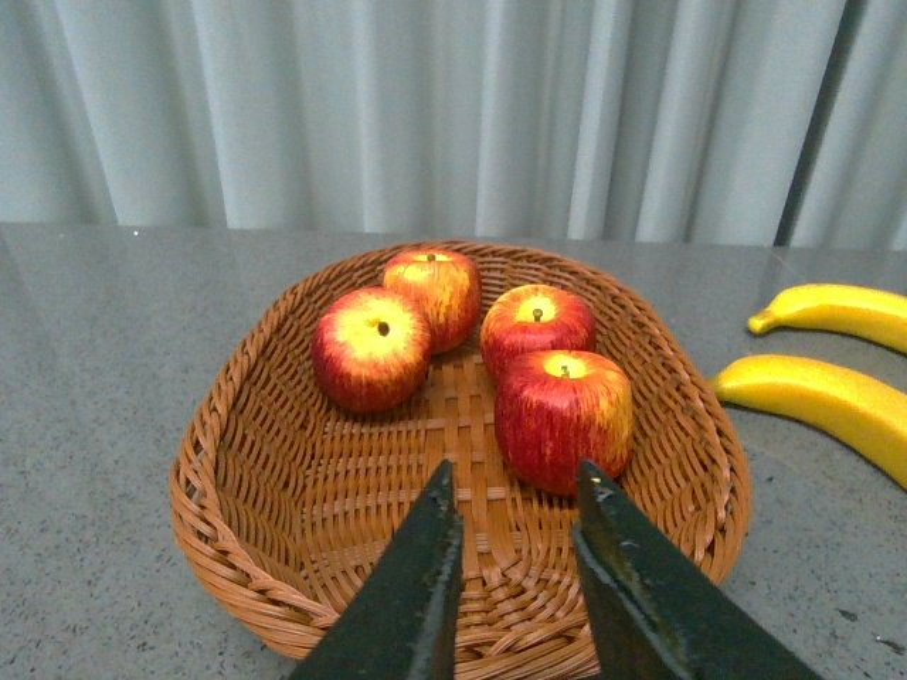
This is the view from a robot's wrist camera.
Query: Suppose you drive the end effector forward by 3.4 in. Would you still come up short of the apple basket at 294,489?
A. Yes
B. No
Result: A
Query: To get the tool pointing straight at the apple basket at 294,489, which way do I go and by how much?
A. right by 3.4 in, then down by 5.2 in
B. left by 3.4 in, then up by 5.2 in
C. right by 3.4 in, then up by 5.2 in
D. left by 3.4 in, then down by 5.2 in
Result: D
